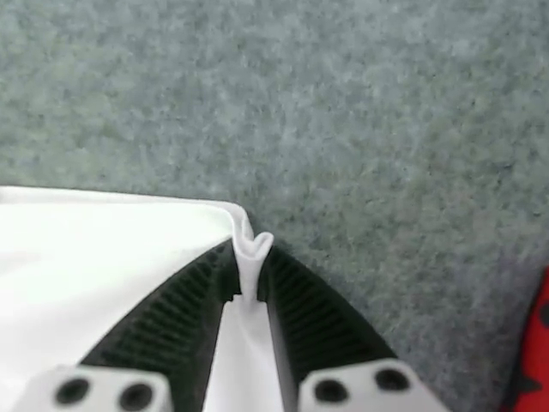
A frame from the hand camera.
the depth at the spot at pixel (23, 282)?
It's 120 mm away.
How far back from the lens is the spot at pixel (250, 110)?
I'd estimate 118 mm.
Camera-to-spot at pixel (527, 356) range?
125 mm, roughly.
Estimate how far from the lens the spot at pixel (184, 33) is.
The depth is 115 mm.
